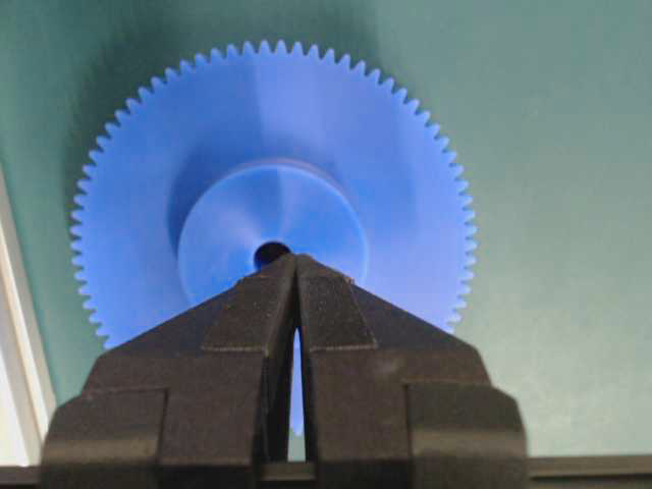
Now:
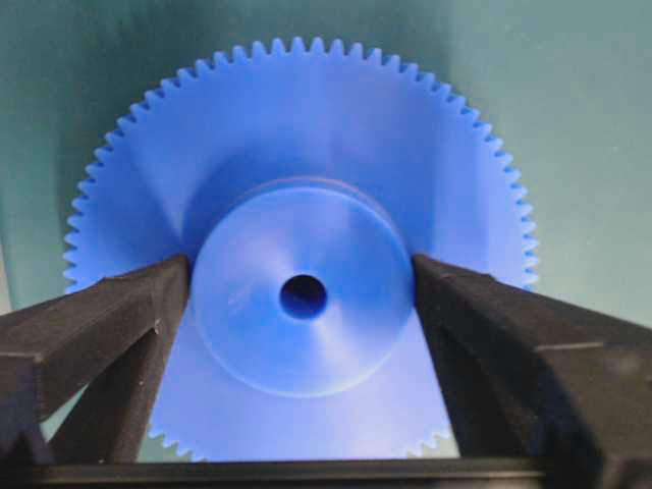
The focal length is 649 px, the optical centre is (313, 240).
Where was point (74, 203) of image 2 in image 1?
[76, 199]
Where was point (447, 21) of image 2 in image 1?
[372, 16]
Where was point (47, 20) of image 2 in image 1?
[43, 51]
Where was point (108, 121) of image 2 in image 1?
[98, 128]
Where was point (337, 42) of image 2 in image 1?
[280, 42]
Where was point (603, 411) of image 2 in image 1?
on the gripper
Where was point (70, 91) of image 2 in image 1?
[66, 107]
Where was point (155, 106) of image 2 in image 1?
[135, 111]
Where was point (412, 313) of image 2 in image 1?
moved
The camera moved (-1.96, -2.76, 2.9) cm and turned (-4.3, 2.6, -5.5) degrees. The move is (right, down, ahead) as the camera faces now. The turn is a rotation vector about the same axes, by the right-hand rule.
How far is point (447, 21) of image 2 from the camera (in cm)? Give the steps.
Same point in image 1: (372, 16)
Lens distortion: small
Without the rotation = (372, 16) rotated by (4.3, -2.6, 5.5) degrees = (368, -33)
Shift in x = 368 - 447 = -79 px
Pixels from centre = 368 - 313 = 55 px
Depth = (focal length × move right - pixels from centre × move ahead) / shift = (649 × (-1.96) - 55 × 2.9) / (-79) = (-1272.04 - 159.5) / (-79) = -1431.54 / (-79) = 18.1 cm
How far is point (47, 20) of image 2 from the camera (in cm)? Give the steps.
Same point in image 1: (43, 51)
Lens distortion: small
Without the rotation = (43, 51) rotated by (4.3, -2.6, 5.5) degrees = (23, -35)
Shift in y = -35 - 20 = -55 px
Pixels from centre = -35 - 240 = -275 px
Depth = (focal length × move down - pixels from centre × move ahead) / shift = (649 × (-2.76) - (-275) × 2.9) / (-55) = (-1791.24 - (-797.5)) / (-55) = -993.74 / (-55) = 18.1 cm
